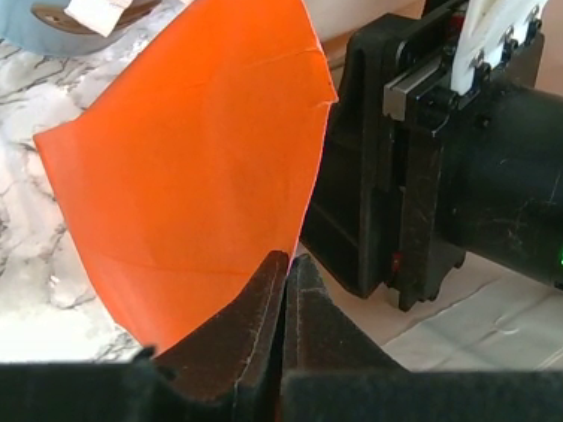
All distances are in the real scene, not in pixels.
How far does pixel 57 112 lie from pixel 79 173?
0.106 metres

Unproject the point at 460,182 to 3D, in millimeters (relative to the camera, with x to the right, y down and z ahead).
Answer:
(53, -8, 169)

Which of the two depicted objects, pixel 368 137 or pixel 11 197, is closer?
pixel 368 137

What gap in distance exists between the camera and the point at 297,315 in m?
0.101

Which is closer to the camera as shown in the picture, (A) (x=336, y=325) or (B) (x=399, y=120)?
(A) (x=336, y=325)

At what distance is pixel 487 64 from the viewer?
0.514 feet

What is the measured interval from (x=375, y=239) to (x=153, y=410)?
0.165m

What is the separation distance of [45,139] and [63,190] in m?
0.037

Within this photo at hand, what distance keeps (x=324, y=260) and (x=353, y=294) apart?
0.063 feet

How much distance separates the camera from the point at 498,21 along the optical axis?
0.483 ft

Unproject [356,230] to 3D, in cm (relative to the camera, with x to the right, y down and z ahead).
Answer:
(2.8, 0.7, 21.6)

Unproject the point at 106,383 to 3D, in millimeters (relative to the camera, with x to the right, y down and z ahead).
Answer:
(-10, 10, 35)

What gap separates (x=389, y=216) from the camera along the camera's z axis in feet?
0.638

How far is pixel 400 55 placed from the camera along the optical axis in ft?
0.507

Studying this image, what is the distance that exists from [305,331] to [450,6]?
0.118 m

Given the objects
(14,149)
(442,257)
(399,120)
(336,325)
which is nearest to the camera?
(336,325)

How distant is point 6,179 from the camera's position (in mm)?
337

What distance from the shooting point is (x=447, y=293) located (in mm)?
215

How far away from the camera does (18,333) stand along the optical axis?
13.54 inches

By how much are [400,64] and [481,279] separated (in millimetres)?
98

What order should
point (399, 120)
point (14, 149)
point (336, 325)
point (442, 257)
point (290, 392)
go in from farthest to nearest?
point (14, 149) > point (442, 257) > point (399, 120) > point (336, 325) > point (290, 392)

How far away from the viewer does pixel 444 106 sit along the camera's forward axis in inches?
5.87

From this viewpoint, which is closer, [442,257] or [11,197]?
[442,257]
